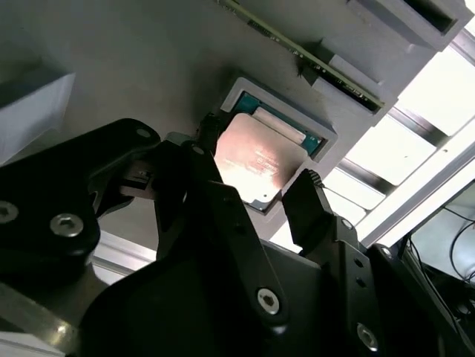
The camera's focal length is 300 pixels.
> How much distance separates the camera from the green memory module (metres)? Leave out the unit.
0.118
